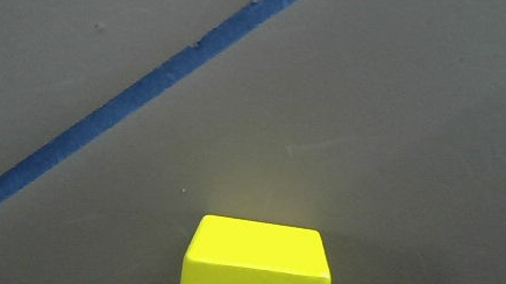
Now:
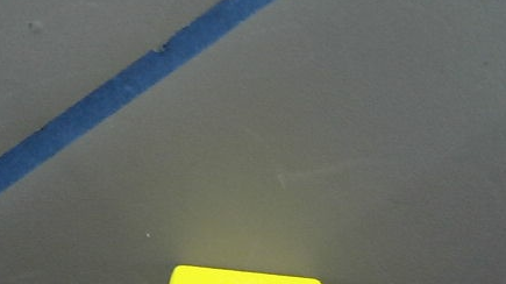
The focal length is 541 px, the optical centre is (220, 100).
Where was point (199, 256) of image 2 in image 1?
[223, 208]
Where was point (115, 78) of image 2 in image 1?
[160, 67]
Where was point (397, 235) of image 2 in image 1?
[383, 198]
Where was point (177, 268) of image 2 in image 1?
[205, 216]
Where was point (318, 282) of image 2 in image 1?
[316, 232]
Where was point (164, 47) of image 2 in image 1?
[198, 43]
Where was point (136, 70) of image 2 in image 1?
[176, 61]
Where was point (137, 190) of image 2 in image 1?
[176, 155]
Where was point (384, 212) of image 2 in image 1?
[372, 179]
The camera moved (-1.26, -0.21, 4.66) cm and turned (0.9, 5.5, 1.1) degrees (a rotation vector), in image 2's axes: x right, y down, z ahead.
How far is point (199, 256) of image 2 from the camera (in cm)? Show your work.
Match in image 1: (223, 208)
Lens distortion: small
Without the rotation = (223, 208) rotated by (-0.9, -5.5, -1.1) degrees = (173, 218)
Parallax in y = 218 - 256 = -38 px
Pixels from centre = 218 - 100 = 118 px
Depth = (focal length × move down - pixels from centre × move ahead) / parallax = (541 × (-0.21) - 118 × 4.66) / (-38) = (-113.61 - 549.88) / (-38) = -663.49 / (-38) = 17.5 cm
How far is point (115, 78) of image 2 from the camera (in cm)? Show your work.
Match in image 1: (160, 67)
Lens distortion: small
Without the rotation = (160, 67) rotated by (-0.9, -5.5, -1.1) degrees = (106, 77)
Parallax in x = 106 - 115 = -9 px, too small to triangulate
Estimated depth ≈ 17.6 cm
